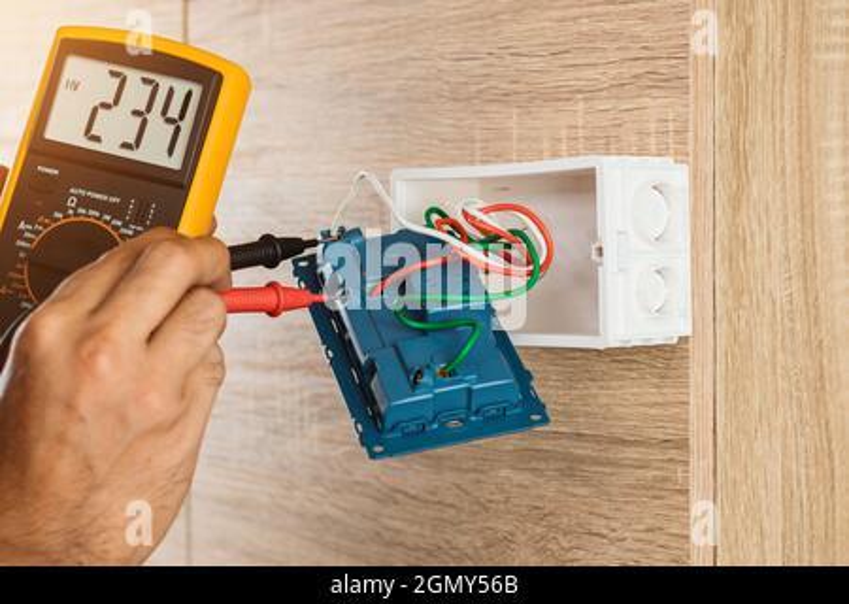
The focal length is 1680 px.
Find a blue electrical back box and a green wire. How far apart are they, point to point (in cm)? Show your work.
Blue electrical back box: at (412, 355), depth ≈ 65.7 cm
Green wire: at (466, 297), depth ≈ 67.2 cm
Offset in the image plane ≈ 3.2 cm
Depth offset = 67.2 - 65.7 = 1.5 cm
Straight-line distance = √(offset in the image plane² + depth offset²) = √(3.2² + 1.5²) = 3.5 cm
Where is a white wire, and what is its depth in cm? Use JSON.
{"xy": [408, 223], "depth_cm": 68.2}
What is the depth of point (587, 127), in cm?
69.9
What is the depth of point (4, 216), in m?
0.742
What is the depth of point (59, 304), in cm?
55.5
